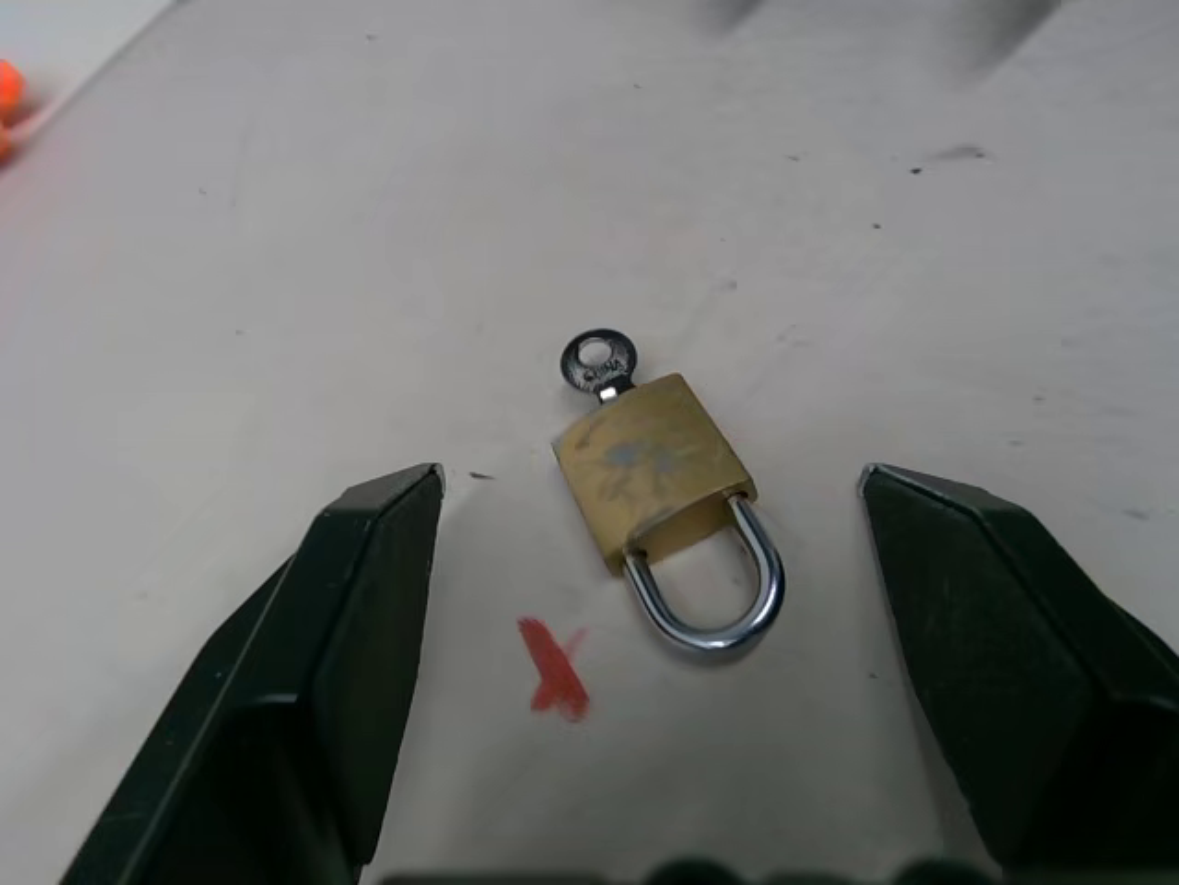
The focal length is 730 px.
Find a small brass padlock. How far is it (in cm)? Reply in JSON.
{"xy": [656, 480], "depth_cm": 10.7}
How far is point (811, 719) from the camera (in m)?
0.096
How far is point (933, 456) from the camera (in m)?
0.112
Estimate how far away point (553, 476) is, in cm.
12.6
